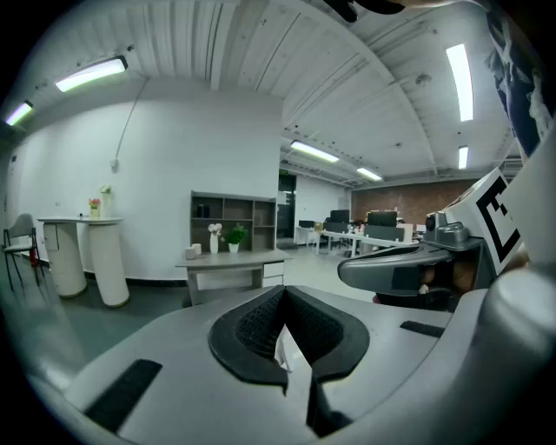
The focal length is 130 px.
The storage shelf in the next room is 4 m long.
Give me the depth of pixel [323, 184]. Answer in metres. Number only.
5.35
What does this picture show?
It is a fisheye view over a grey gripper with black jaws, looking into an office with white walls, desks, plants and ceiling lights.
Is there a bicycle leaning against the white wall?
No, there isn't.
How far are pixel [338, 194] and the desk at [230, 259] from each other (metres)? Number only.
5.76
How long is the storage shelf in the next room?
The storage shelf in the next room is 4 m long.
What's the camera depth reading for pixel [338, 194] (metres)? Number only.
5.67
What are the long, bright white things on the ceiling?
They are ceiling lights.
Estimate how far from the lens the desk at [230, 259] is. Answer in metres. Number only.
1.08
